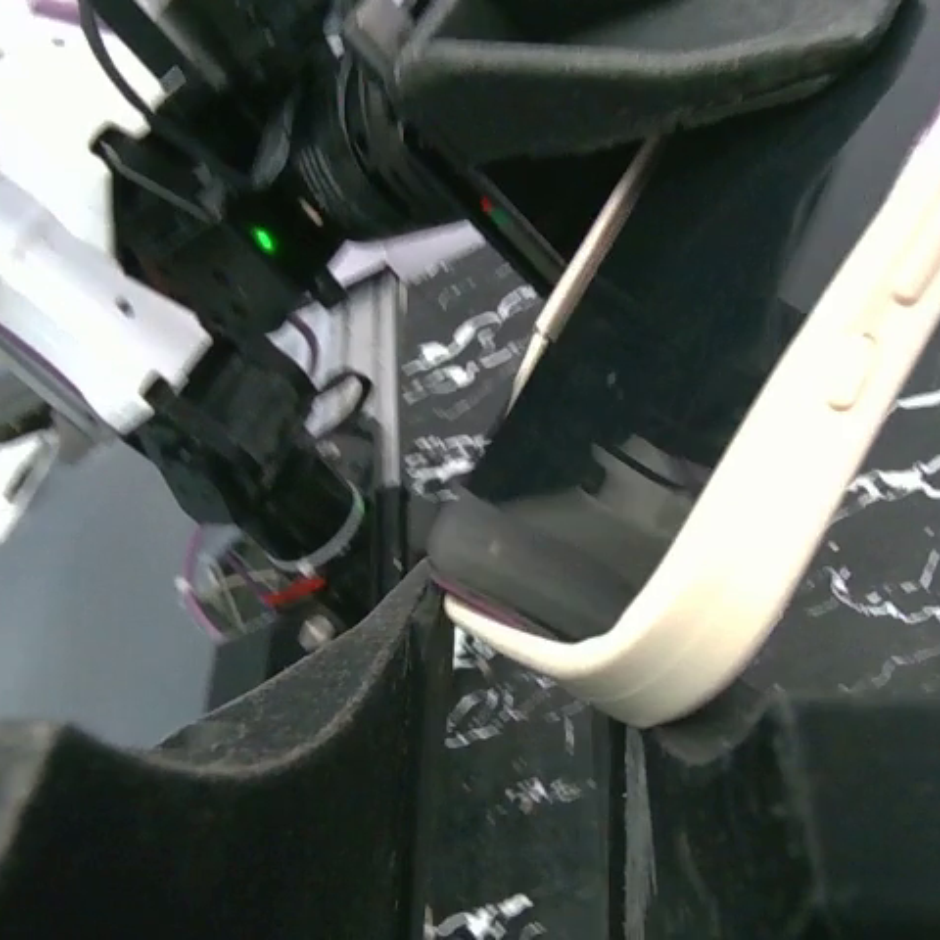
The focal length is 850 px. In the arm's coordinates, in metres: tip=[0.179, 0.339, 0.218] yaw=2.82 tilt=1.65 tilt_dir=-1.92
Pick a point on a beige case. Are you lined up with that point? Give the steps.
Beige case: at (649, 670)
Where the gripper would land if lowered straight down: (779, 926)
Error right in the picture ~ 0.032 m, after correcting for the viewing angle (in raw pixels, the point is left of the landing spot)
Error up in the picture ~ -0.049 m, after correcting for the viewing angle (in raw pixels, the point is above the landing spot)
Picture right, in the arm's axes = (cos(yaw), sin(yaw)) = (cos(2.82), sin(2.82)) = (-0.949, 0.316)
Picture up, in the arm's axes = (-sin(yaw), cos(yaw)) = (-0.316, -0.949)
Move = error right * picture right + error up * picture up = 0.032 * (-0.949, 0.316) + (-0.049) * (-0.316, -0.949) = (-0.015, 0.057) m
Target = tip + move = (0.179, 0.339) + (-0.015, 0.057) = (0.164, 0.396) m
Distance to move = sqrt((-0.015)**2 + 0.057**2) = 0.059 m
Lined up (within 0.02 m)? 0.059 >= 0.02, so no
